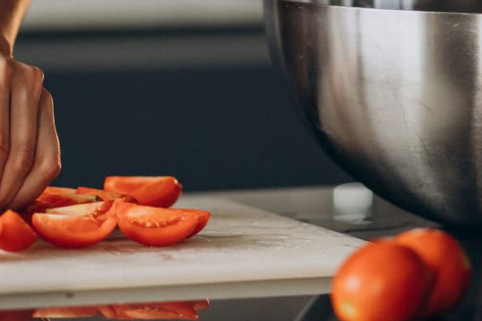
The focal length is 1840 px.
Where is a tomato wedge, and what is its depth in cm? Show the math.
Position in the image: (158, 223)
Endpoints: (117, 222), (204, 225)
Size in pixels = √((204 - 117)² + (225 - 222)²) = 87 px
Physical size ≈ 5.5 cm
Depth = focal length · physical size / size in pixels = 1840 · 5.5 / 87 = 116.3 cm
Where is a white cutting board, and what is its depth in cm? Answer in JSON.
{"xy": [42, 268], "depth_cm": 110.6}
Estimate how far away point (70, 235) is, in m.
1.145
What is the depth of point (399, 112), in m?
1.171
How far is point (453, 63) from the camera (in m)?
1.136
